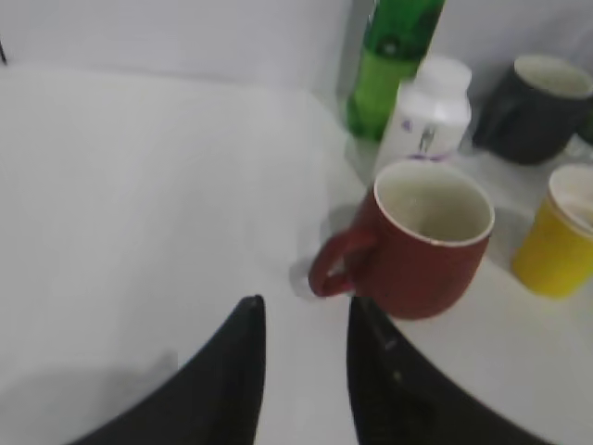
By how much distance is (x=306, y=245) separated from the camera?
349 mm

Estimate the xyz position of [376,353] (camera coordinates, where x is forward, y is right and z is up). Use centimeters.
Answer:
(8.7, 1.5, -2.8)

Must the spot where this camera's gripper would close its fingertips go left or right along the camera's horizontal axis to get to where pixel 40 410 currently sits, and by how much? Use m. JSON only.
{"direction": "left", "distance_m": 0.138}

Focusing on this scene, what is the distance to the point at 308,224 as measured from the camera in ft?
1.20

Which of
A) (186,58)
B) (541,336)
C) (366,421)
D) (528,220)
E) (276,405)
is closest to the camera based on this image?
(366,421)

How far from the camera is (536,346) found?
0.31 meters

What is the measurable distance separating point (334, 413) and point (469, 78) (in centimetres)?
24.4

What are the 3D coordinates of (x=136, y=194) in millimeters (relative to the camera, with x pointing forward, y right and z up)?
(365, -128, 10)

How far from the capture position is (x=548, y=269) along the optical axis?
323 mm

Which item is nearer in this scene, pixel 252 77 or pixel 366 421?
pixel 366 421

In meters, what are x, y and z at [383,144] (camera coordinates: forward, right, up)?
(0.372, 0.070, 0.051)

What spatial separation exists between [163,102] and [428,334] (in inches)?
13.03

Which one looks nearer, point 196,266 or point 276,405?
point 276,405

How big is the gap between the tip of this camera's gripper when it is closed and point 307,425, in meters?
0.16

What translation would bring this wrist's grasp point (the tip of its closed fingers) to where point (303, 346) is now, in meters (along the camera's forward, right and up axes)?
(0.168, 0.001, -0.052)

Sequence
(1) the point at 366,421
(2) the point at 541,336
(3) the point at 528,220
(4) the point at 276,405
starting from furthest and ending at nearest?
(3) the point at 528,220, (2) the point at 541,336, (4) the point at 276,405, (1) the point at 366,421

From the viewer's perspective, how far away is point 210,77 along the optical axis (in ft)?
1.64

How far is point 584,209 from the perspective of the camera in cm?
33.2

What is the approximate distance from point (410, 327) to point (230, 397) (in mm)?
254

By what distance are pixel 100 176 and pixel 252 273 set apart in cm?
15.6

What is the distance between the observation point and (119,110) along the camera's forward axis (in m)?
0.44

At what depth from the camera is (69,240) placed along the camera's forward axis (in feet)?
1.06

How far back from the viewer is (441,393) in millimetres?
74

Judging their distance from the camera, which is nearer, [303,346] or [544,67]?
[303,346]

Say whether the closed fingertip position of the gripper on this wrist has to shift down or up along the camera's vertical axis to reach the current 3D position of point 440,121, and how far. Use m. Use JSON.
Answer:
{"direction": "up", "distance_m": 0.099}

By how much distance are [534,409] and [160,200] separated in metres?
0.29

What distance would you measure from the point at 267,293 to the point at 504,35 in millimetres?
366
